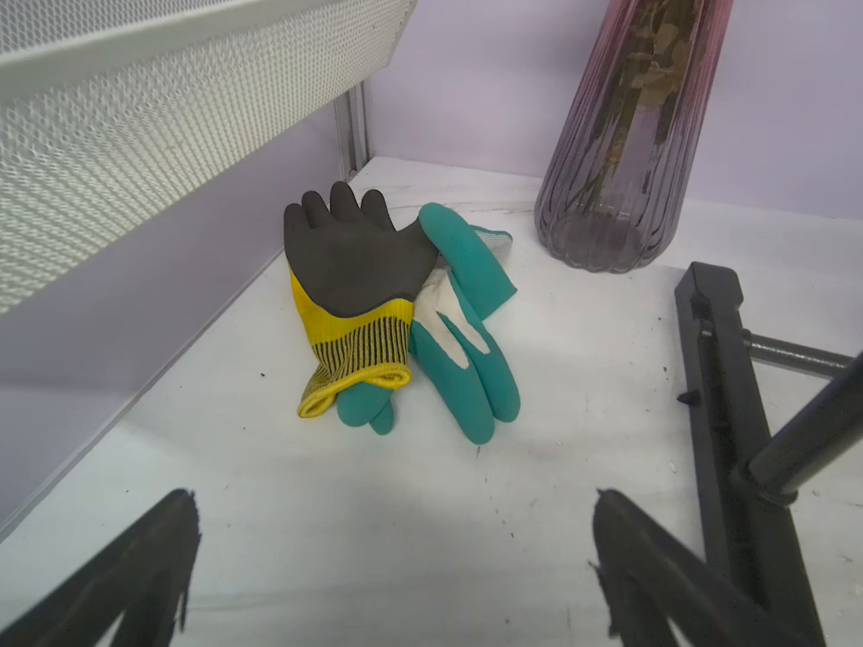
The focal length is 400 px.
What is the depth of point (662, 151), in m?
0.264
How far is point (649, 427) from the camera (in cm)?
21.5
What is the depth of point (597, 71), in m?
0.251
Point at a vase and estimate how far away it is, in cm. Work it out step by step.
Pixel: (607, 209)
Endpoints: (584, 72), (704, 112)
Span in the image = √((704 − 584)² + (112 − 72)²) = 126 px
Real span ≈ 8.1 cm
Distance = focal length × real span / span in the image = 400 × 8.1 / 126 = 25.7 cm
